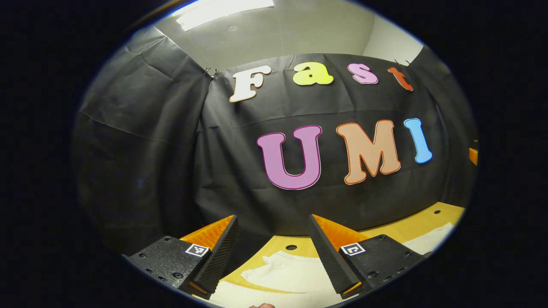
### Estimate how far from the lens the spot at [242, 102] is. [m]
The z-distance from the camera to the spot at [242, 102] is 0.692m.

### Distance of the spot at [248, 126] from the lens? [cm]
Measured from the camera, the spot at [248, 126] is 67.3cm away.

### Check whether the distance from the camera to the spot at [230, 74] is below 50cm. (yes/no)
no

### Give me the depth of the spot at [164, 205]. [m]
The spot at [164, 205] has a depth from the camera of 0.453m.

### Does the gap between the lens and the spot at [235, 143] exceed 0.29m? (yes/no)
yes

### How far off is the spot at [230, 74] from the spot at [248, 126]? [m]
The 3D distance between the spot at [248, 126] and the spot at [230, 74] comes to 0.496m.

